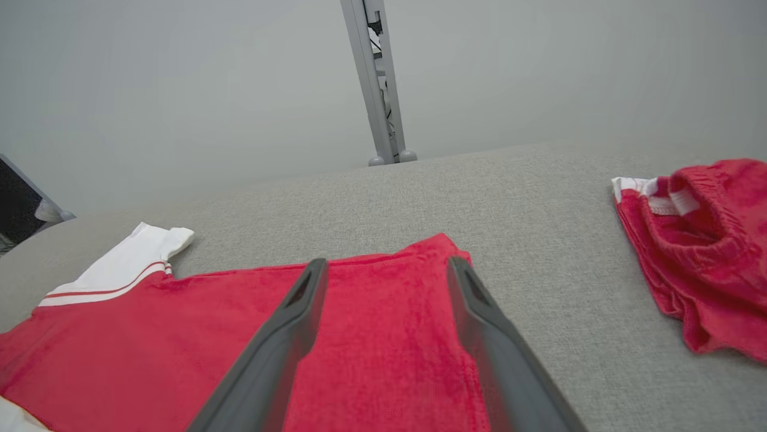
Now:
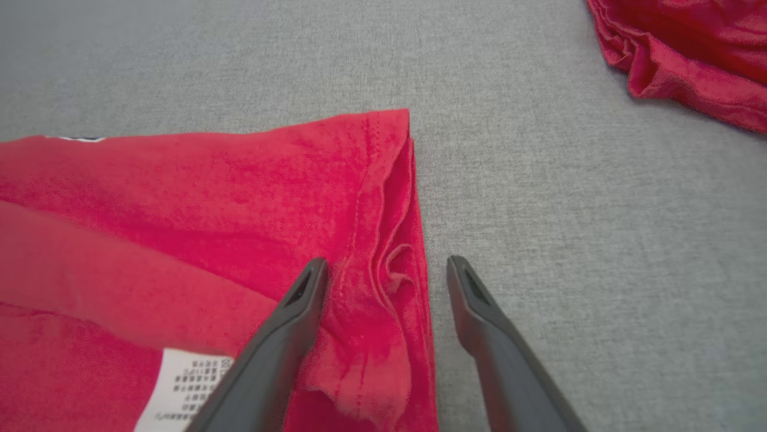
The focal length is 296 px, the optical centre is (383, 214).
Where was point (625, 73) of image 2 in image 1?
[679, 321]
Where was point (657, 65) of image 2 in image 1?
[707, 332]
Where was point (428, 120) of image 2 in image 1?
hidden
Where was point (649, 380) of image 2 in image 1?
out of view
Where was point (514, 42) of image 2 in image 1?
[569, 284]
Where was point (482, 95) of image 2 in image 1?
[552, 350]
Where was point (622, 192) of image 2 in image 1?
out of view
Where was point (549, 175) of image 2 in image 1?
out of view
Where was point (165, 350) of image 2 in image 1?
out of view
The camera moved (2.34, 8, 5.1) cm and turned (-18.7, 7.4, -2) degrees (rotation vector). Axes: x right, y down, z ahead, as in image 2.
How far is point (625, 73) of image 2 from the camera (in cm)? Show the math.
Same point in image 1: (679, 321)
Lens distortion: too large to triangulate
Estimated depth ≈ 14.8 cm
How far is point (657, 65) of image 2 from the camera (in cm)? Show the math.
Same point in image 1: (707, 332)
Lens distortion: too large to triangulate
Estimated depth ≈ 12.9 cm
